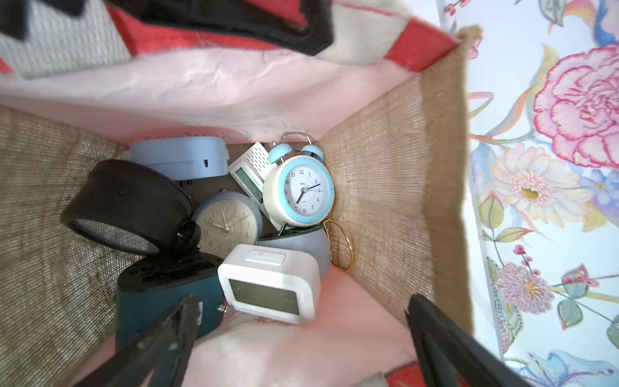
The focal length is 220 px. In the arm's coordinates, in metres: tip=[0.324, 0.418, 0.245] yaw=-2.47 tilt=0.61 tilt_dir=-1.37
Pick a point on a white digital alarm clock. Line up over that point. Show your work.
White digital alarm clock: at (270, 284)
Where the gripper would land: (272, 261)
Error right in the picture ≈ -0.003 m
Error up in the picture ≈ -0.015 m
Picture right, in the arm's axes = (cos(yaw), sin(yaw)) = (cos(-2.47), sin(-2.47)) = (-0.783, -0.622)
Picture up, in the arm's axes = (-sin(yaw), cos(yaw)) = (0.622, -0.783)
Move = error right * picture right + error up * picture up = -0.003 * (-0.783, -0.622) + (-0.015) * (0.622, -0.783) = (-0.007, 0.014) m
Target = tip + move = (0.324, 0.418) + (-0.007, 0.014) = (0.317, 0.432) m
Length of the move = sqrt((-0.007)^2 + 0.014^2) = 0.016 m
Lined up already (within 0.02 m)? 0.016 < 0.02, so yes
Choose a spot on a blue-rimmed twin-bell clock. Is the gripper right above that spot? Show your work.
Blue-rimmed twin-bell clock: at (299, 190)
Where the gripper would land: (272, 261)
Error right in the picture ≈ 0.045 m
Error up in the picture ≈ 0.057 m
Picture right, in the arm's axes = (cos(yaw), sin(yaw)) = (cos(-2.47), sin(-2.47)) = (-0.783, -0.622)
Picture up, in the arm's axes = (-sin(yaw), cos(yaw)) = (0.622, -0.783)
Move = error right * picture right + error up * picture up = 0.045 * (-0.783, -0.622) + 0.057 * (0.622, -0.783) = (0.000, -0.073) m
Target = tip + move = (0.324, 0.418) + (0.000, -0.073) = (0.324, 0.345) m
Length of the move = sqrt(0.000^2 + (-0.073)^2) = 0.073 m
Lined up (within 0.02 m)? 0.073 >= 0.02, so no
